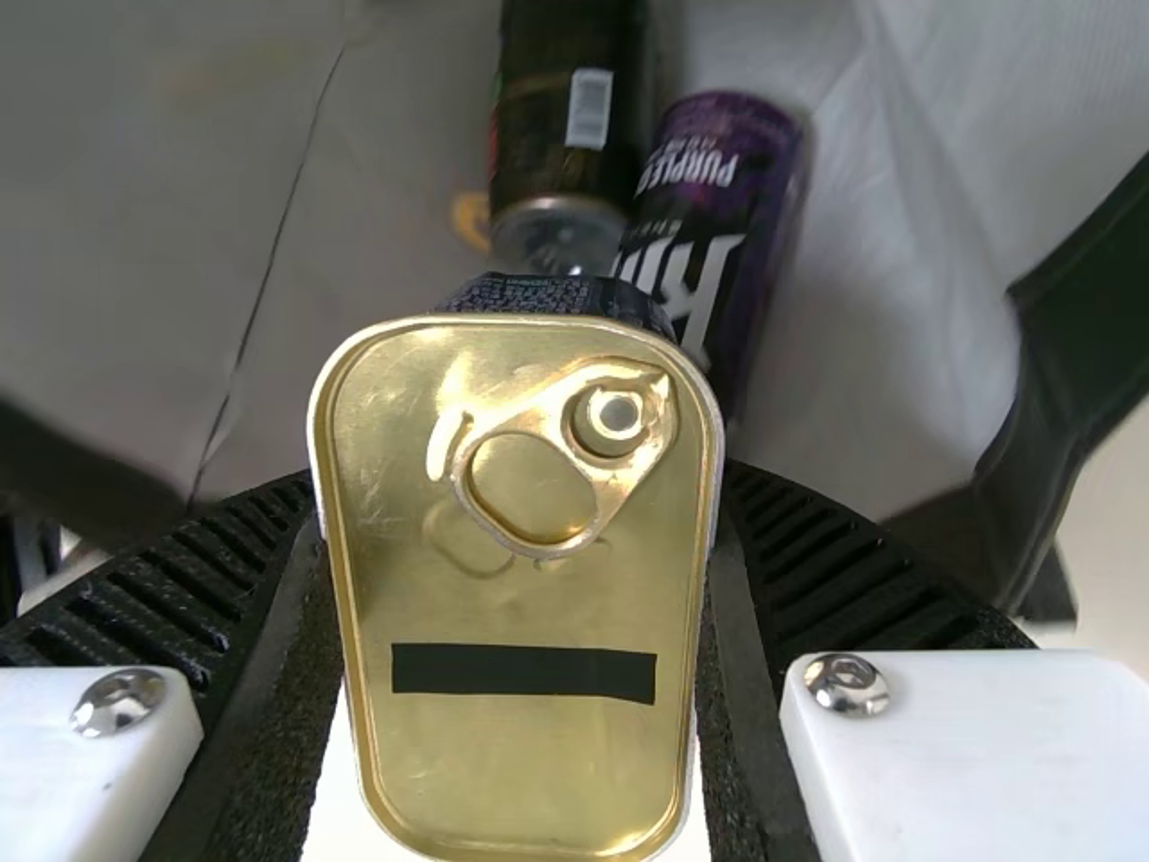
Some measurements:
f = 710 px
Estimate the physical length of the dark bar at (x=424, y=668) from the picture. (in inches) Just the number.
1.5
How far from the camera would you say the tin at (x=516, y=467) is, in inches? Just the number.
3.7
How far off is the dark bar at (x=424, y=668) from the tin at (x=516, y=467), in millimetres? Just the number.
34
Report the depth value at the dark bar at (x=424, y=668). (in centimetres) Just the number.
10.2
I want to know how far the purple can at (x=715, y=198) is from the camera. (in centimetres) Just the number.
23.7
